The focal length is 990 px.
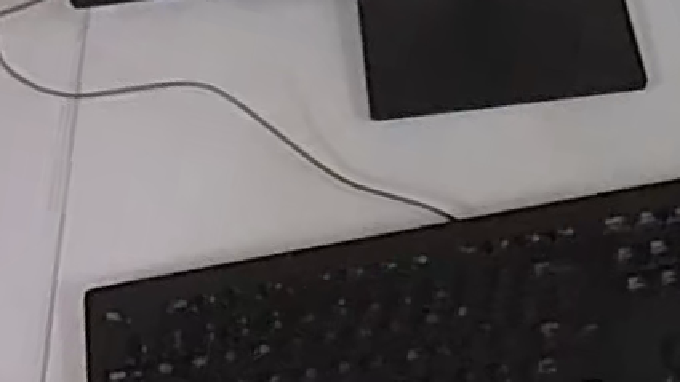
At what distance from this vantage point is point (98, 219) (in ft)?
1.959

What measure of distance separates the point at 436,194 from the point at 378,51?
0.410 feet

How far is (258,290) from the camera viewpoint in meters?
0.540

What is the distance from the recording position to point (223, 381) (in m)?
0.509

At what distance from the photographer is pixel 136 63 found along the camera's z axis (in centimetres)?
69.3

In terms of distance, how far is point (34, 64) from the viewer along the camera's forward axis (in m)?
0.673

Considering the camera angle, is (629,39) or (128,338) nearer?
(128,338)

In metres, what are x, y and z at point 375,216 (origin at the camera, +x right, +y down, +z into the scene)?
(0.020, 0.015, 0.571)

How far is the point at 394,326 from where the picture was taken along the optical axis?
0.513 metres

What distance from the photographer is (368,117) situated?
631 millimetres

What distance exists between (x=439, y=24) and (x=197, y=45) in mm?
171

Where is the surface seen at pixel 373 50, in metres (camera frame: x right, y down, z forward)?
(0.022, -0.091, 0.654)

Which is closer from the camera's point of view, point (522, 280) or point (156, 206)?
point (522, 280)

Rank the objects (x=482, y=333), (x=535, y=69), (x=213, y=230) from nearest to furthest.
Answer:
1. (x=482, y=333)
2. (x=213, y=230)
3. (x=535, y=69)

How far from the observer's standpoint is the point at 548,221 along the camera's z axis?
1.793 feet

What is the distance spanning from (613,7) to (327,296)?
277mm

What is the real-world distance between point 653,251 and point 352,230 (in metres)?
0.166

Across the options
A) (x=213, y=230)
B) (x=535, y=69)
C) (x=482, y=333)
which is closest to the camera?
(x=482, y=333)

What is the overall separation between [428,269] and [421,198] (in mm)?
56

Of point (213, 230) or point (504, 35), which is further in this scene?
point (504, 35)

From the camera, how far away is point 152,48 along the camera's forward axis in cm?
70.0

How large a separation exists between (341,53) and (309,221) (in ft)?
0.485

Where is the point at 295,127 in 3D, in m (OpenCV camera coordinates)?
(-0.028, -0.040, 0.631)
